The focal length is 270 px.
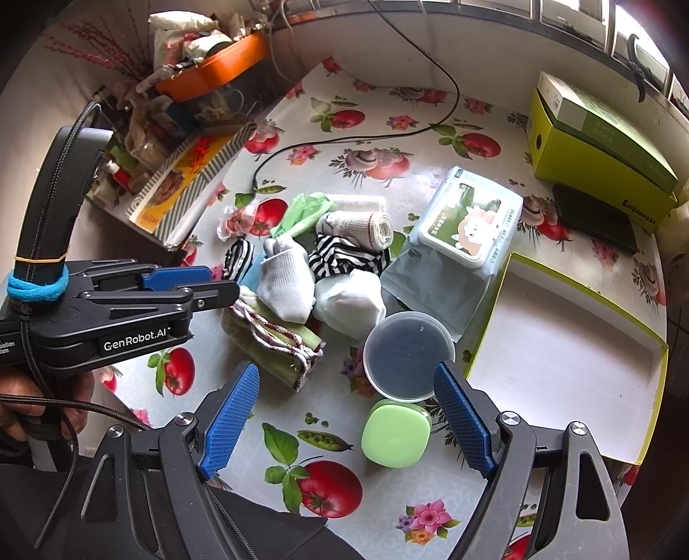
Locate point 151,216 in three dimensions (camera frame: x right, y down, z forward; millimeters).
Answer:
(-441, -175, 472)

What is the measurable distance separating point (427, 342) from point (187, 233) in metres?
0.461

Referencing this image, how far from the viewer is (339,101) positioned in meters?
0.444

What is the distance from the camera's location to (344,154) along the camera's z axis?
38.3 cm

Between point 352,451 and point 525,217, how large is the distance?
34.1cm

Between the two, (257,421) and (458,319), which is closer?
(458,319)

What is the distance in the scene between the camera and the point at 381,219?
0.261 m

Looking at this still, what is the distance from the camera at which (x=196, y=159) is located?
51.1 cm

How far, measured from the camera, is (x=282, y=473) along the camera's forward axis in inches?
8.94

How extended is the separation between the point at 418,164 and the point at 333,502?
0.437m

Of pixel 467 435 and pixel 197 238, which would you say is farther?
pixel 197 238

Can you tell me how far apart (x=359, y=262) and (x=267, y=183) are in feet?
0.800

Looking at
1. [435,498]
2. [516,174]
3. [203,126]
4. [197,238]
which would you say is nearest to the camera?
[435,498]

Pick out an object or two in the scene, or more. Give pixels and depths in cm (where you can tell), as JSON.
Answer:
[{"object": "small green box", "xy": [395, 433], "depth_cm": 17.1}, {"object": "round clear container", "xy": [407, 355]}, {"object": "yellow-green box", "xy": [585, 166]}]

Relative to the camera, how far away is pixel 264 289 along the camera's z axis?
0.251 metres

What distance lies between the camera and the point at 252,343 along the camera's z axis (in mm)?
254

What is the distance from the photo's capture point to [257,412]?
259mm

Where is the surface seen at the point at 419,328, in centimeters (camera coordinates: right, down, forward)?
(5.8, 2.8, 19.9)
